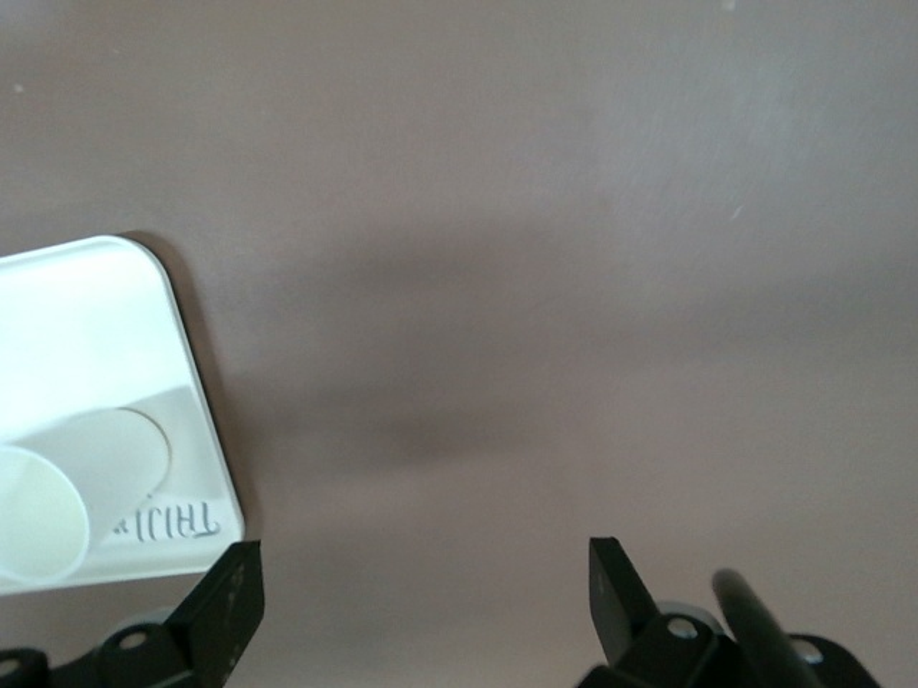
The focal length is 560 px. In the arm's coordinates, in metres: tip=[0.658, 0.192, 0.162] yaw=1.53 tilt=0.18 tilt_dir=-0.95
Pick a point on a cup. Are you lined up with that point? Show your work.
Cup: at (75, 476)
Spot straight below the gripper: (481, 384)
Error right in the picture ≈ -0.196 m
Error up in the picture ≈ -0.028 m
Picture right, in the arm's axes = (cos(yaw), sin(yaw)) = (cos(1.53), sin(1.53)) = (0.041, 0.999)
Picture up, in the arm's axes = (-sin(yaw), cos(yaw)) = (-0.999, 0.041)
Move = error right * picture right + error up * picture up = -0.196 * (0.041, 0.999) + (-0.028) * (-0.999, 0.041) = (0.020, -0.197) m
Target = tip + move = (0.658, 0.192) + (0.020, -0.197) = (0.678, -0.005) m
Length of the move = sqrt(0.020^2 + (-0.197)^2) = 0.198 m
Lined up (within 0.02 m)? 0.198 >= 0.02, so no
